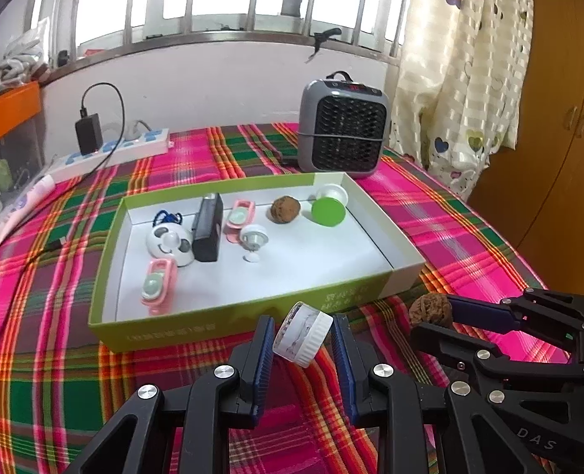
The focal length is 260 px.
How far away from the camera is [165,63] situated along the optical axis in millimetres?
411

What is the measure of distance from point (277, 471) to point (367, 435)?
0.06m

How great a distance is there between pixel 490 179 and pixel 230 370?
1104 mm

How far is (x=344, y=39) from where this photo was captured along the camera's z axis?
524 millimetres

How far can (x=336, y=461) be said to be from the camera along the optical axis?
10.0 cm

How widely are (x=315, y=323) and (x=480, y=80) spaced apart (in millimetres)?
844

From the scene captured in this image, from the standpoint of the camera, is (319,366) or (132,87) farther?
(132,87)

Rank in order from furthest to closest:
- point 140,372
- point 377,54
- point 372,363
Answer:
1. point 377,54
2. point 140,372
3. point 372,363

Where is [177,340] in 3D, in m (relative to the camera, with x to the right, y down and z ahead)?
(-0.073, 0.064, 0.142)

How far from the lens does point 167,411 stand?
58 millimetres

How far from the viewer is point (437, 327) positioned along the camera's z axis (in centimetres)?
11.6

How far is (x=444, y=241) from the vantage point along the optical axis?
10.28 inches

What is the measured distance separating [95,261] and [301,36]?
1.988 ft

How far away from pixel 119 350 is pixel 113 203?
0.20 m

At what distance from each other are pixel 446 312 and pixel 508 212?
3.254 feet

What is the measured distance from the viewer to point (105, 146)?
35.2 cm

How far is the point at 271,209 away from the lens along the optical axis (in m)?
0.24

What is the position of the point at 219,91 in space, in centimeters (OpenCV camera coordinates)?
(-16.6, -33.0, 50.0)

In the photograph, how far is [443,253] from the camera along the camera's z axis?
246 millimetres

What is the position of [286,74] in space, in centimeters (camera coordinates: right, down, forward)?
(-1.6, -38.8, 52.6)

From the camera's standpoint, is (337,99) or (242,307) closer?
(242,307)

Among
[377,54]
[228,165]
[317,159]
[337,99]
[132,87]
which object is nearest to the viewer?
[337,99]

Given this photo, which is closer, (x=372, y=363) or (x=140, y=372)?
(x=372, y=363)
